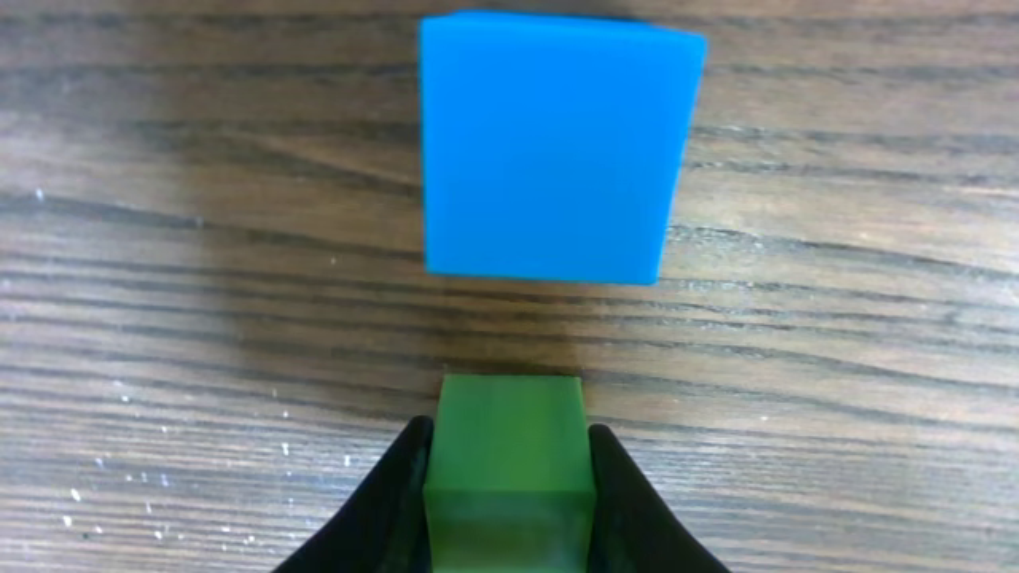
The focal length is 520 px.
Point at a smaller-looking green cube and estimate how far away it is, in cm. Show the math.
Pixel: (511, 478)
Endpoints: (427, 474), (591, 474)
Size in the image = 591 − 427 = 164 px
Physical size ≈ 2.4 cm
Depth = focal length × physical size / size in the image = 520 × 2.4 / 164 = 7.6 cm
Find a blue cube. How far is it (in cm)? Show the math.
Pixel: (561, 94)
Endpoints: (424, 141), (682, 154)
Size in the image = √((682 − 424)² + (154 − 141)²) = 258 px
Physical size ≈ 2.6 cm
Depth = focal length × physical size / size in the image = 520 × 2.6 / 258 = 5.2 cm
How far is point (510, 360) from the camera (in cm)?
9.8
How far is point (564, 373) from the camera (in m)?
0.10
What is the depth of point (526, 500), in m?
0.07
